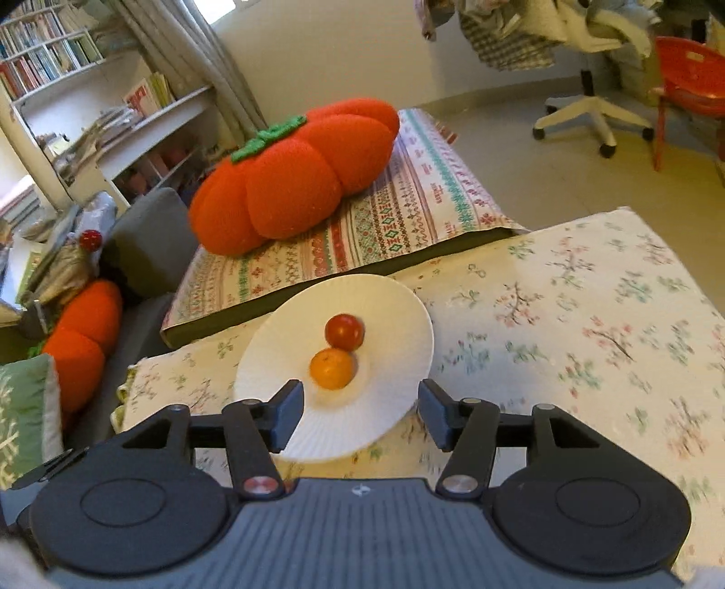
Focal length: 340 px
**Depth estimate for the big orange pumpkin cushion at (290, 181), please.**
approx. 37.5 cm

**is pixel (378, 246) closer than 70 cm to the camera
True or false?**
true

**In this picture, how far from the camera is the white paper plate at (389, 317)?**
approx. 33.7 cm

**Looking at this photo, what's the depth of the orange mandarin at (331, 368)?**
approx. 31.3 cm

**How far away does the office chair at (592, 109) sit from the point where this was shot?**
approx. 90.6 cm

**Say the depth of the red tomato at (344, 332).**
approx. 33.8 cm

